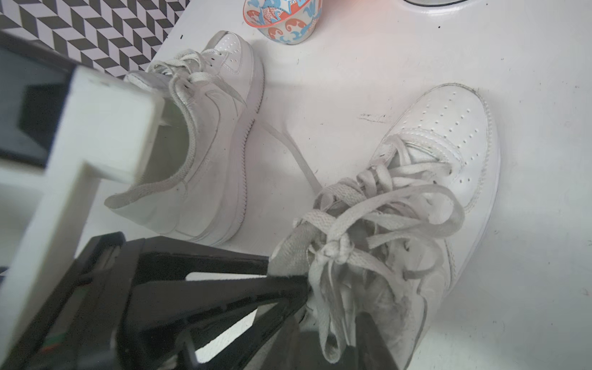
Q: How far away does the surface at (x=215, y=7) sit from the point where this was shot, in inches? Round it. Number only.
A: 20
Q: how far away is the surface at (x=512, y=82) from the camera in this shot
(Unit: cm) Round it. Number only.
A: 22
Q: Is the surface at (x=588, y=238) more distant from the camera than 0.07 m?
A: yes
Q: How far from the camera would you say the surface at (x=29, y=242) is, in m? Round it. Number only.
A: 0.07
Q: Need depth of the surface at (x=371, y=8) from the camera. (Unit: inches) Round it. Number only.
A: 13
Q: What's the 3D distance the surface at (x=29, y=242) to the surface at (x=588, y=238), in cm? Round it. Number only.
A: 30
